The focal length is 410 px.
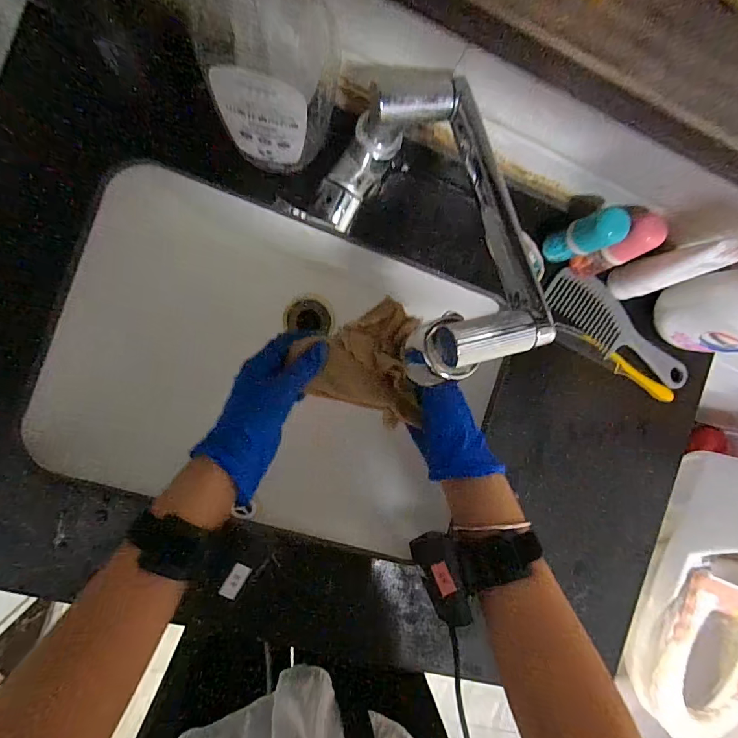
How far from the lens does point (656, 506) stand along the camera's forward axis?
19.61 inches

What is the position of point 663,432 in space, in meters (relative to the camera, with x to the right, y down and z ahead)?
(0.360, 0.078, 0.502)

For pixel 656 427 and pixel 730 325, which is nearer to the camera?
pixel 730 325

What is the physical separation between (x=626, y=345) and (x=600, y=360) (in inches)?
1.49

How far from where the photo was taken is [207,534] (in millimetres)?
423

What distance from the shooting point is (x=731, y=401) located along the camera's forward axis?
3.819 ft

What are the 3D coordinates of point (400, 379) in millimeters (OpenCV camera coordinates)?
(31, 10, 399)

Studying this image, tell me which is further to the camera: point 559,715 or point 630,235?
point 630,235

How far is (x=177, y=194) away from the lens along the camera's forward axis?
439mm

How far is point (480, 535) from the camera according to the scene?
1.122 feet

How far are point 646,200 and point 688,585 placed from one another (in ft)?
3.414

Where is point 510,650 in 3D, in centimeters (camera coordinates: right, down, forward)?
(11.1, 22.0, 32.1)

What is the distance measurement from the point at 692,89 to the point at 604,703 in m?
0.362

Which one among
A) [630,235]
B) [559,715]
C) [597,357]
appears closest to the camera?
[559,715]

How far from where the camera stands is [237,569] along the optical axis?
0.999 ft

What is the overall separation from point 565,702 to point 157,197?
56.6cm

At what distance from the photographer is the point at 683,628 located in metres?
0.979

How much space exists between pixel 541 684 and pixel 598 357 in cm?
32.8

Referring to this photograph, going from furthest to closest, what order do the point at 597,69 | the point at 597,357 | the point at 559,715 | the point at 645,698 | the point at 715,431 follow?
the point at 715,431, the point at 645,698, the point at 597,357, the point at 559,715, the point at 597,69

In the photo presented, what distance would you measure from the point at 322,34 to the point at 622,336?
0.426m

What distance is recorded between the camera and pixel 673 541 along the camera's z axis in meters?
1.019

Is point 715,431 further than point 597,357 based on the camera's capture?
Yes

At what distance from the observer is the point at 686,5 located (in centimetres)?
13.0
